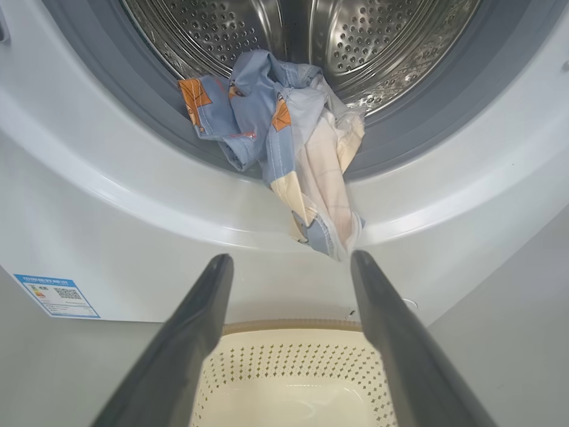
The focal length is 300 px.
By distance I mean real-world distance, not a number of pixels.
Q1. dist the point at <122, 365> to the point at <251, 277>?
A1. Just about 22.9 cm.

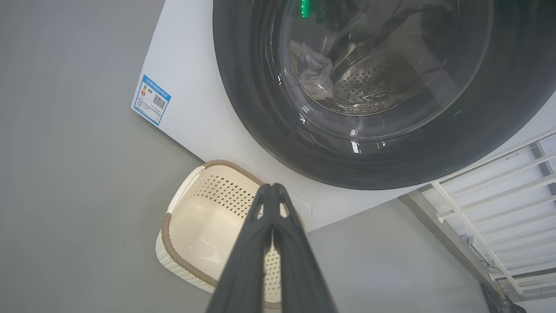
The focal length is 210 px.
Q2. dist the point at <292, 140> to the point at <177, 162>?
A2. Just about 30.4 cm.

